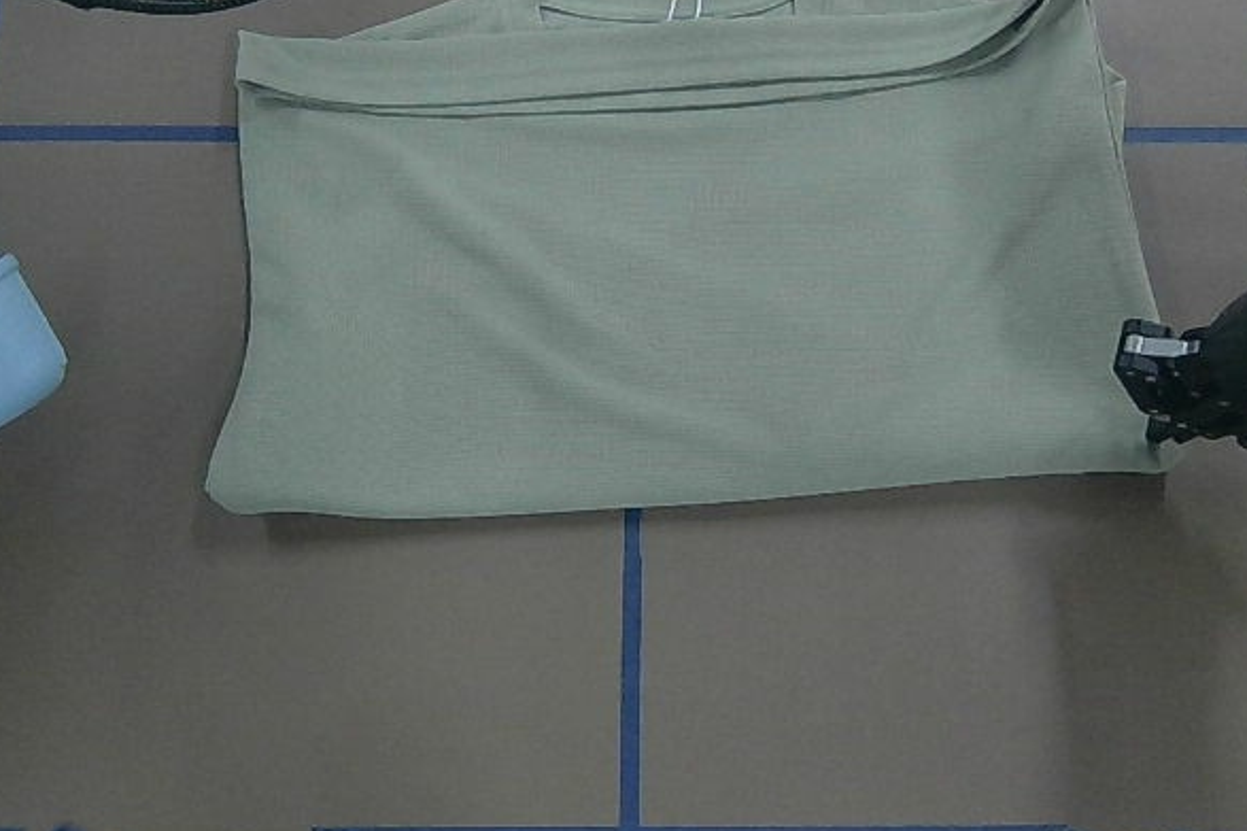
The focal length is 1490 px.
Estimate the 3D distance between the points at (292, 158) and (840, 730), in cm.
45.0
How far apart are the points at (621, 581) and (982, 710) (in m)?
0.203
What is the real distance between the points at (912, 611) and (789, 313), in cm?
18.0
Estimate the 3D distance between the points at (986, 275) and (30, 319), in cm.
53.0
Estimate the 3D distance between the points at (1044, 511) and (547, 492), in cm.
27.4
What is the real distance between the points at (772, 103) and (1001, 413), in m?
0.233
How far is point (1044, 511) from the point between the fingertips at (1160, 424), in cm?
7.9
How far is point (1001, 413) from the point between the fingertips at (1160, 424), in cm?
8.5
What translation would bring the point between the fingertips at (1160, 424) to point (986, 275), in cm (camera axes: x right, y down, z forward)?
-8.5, -8.2, 4.6
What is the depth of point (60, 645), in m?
0.789
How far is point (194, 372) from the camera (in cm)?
84.7
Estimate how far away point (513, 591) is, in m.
0.798
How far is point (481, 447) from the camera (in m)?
0.817
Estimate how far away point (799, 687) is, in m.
0.785
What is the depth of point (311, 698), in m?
0.782
